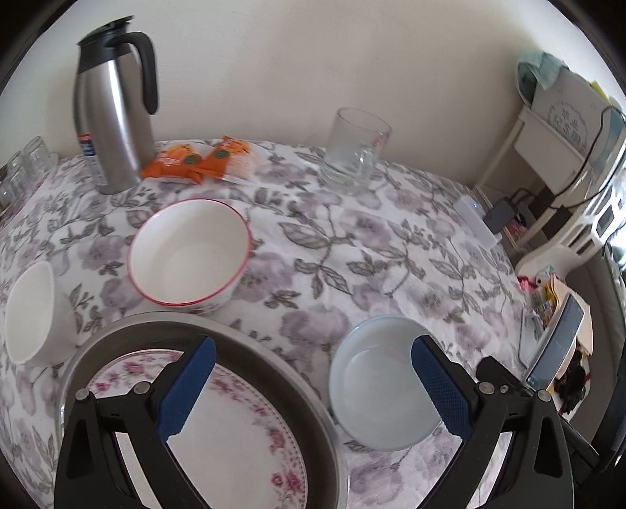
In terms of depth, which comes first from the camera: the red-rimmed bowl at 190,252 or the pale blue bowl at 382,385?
pale blue bowl
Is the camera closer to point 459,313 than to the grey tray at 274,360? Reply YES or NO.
NO.
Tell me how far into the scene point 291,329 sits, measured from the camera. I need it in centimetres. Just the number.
22.9
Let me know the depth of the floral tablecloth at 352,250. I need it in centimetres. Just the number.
28.0
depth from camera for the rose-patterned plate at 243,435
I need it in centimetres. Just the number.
14.3
